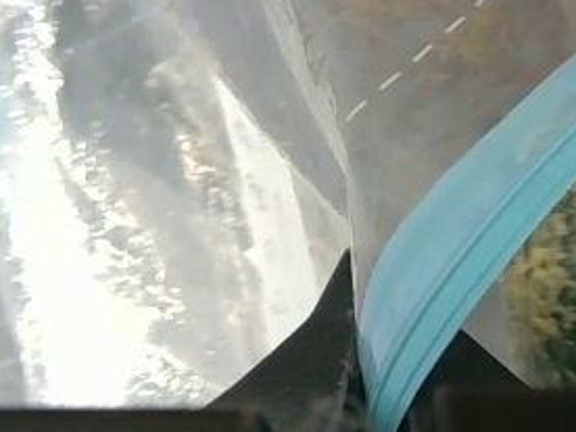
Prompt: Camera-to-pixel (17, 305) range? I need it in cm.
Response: 34.7 centimeters

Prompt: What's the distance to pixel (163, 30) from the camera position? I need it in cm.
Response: 25.7 centimeters

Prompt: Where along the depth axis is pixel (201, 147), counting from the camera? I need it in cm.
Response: 26.2 centimeters

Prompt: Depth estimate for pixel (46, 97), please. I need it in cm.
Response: 29.4 centimeters

